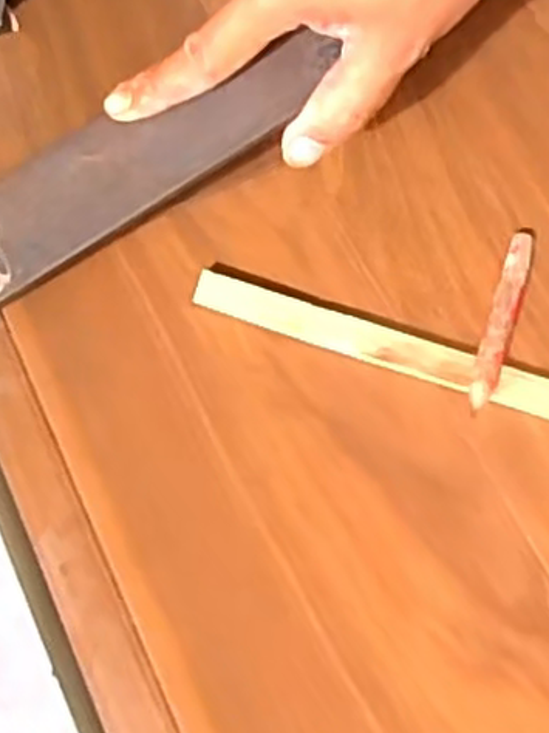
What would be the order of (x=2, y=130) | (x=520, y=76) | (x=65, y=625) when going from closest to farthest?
(x=65, y=625) → (x=2, y=130) → (x=520, y=76)

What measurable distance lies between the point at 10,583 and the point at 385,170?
24.2 cm

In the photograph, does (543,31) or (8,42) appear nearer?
(8,42)

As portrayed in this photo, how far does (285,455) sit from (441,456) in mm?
63

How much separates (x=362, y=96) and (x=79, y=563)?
8.22 inches

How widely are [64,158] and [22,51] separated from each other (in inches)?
3.67

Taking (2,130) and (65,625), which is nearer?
(65,625)

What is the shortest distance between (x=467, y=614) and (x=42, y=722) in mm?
164

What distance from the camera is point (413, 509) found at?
42.9cm

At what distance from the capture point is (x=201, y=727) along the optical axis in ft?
1.306

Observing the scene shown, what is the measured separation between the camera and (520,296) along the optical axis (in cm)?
45.3

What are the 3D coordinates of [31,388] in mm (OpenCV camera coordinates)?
(-100, 9, 417)

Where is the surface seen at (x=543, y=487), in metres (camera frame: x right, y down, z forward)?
(0.105, 0.045, 0.438)

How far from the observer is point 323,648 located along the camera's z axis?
41.4 centimetres

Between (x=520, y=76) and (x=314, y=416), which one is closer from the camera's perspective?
(x=314, y=416)

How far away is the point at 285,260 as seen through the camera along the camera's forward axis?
1.484 feet

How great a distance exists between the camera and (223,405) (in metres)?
0.429

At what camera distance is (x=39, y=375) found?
418 millimetres

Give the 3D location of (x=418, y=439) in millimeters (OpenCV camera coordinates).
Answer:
(57, 27, 436)

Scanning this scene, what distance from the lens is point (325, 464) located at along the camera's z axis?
0.429 m

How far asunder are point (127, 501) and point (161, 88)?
16.4cm

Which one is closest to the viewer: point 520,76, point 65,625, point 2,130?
point 65,625

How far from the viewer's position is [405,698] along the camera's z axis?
41.3cm
